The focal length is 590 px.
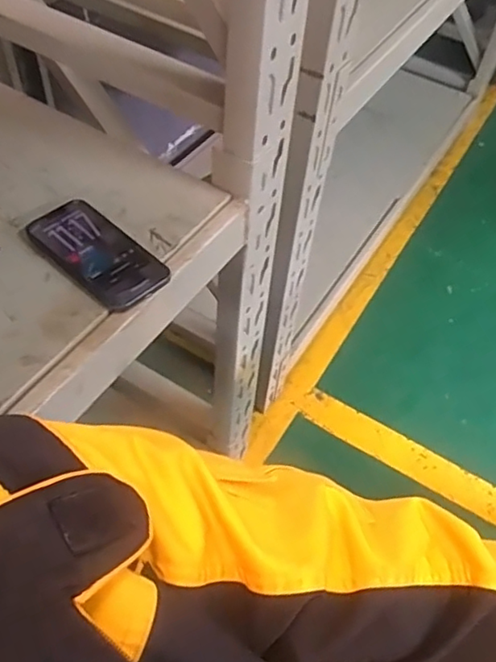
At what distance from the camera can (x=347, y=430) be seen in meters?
1.306

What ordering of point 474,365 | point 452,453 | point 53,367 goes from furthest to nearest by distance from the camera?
point 474,365
point 452,453
point 53,367

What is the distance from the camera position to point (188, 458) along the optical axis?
0.949 ft

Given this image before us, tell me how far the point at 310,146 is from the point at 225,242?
23.3 centimetres

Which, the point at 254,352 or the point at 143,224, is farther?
the point at 254,352

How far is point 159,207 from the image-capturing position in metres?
0.628

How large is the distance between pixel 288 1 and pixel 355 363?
101.6 centimetres

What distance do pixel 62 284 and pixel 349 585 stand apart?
379mm

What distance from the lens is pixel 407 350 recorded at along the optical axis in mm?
1463

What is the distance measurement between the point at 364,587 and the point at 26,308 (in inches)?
14.83

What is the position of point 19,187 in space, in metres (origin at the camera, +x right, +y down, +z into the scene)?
(-0.241, -0.151, 0.627)

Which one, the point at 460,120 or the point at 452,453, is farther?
the point at 460,120

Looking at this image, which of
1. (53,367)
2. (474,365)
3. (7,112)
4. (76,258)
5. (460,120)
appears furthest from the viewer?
(460,120)

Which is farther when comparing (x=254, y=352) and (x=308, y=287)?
(x=308, y=287)

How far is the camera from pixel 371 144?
173.0 cm

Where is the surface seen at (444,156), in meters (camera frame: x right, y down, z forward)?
(0.618, -0.549, 1.846)

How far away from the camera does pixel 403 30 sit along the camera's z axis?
91.5 centimetres

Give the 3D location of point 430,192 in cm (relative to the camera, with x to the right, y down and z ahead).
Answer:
(56.2, -42.6, 180.0)

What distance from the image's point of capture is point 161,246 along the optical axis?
23.34 inches

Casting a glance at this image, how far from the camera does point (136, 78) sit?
649 millimetres

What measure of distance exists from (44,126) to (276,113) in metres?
0.301

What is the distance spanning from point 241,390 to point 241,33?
59.8 cm

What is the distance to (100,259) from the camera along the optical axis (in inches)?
22.27
